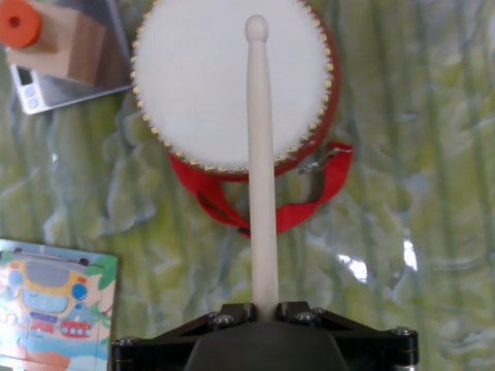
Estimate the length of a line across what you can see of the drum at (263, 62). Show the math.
Physical size ~ 16.4 cm
Endpoints: (153, 131), (323, 25)
Size in the image = sqrt((323 - 153)**2 + (131 - 25)**2) = 200 px
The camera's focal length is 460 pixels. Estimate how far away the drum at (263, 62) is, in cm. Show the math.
Depth = focal length * physical size / size in the image = 460 * 16.4 / 200 = 37.7 cm
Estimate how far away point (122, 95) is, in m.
0.500
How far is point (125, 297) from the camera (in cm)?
52.1
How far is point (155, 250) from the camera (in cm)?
51.3
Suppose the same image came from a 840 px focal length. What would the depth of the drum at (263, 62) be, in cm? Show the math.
Depth = focal length * physical size / size in the image = 840 * 16.4 / 200 = 68.9 cm
